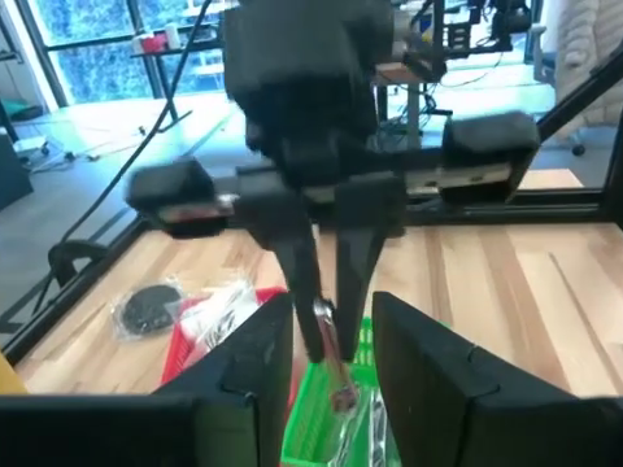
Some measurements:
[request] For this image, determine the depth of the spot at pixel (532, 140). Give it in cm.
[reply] 16.7 centimetres
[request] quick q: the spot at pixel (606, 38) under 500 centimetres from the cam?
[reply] yes
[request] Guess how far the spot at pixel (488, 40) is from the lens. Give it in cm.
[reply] 180.4 centimetres
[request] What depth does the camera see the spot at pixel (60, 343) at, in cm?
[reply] 50.0 centimetres
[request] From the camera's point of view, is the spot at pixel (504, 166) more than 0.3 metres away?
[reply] no
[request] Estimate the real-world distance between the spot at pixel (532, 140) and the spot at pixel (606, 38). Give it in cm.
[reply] 275.3 centimetres
